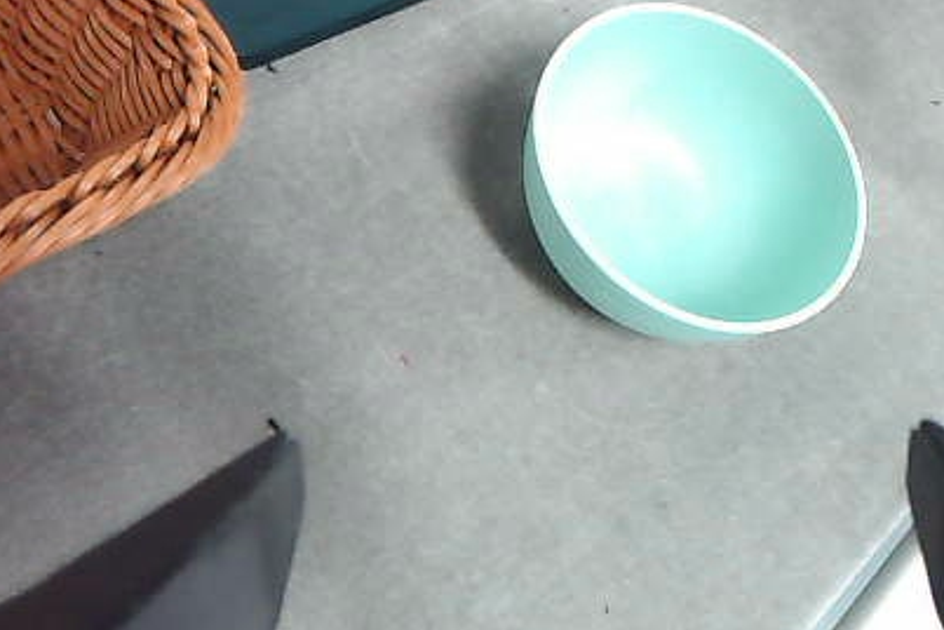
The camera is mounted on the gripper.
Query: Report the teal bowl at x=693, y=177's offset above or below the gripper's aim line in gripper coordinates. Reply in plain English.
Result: It's 65 mm down.
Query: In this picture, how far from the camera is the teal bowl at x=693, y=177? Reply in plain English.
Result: Roughly 414 mm.
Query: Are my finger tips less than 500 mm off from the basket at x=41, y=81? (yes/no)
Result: Yes
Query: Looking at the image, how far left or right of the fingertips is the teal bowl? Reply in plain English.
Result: Roughly 32 mm to the right.
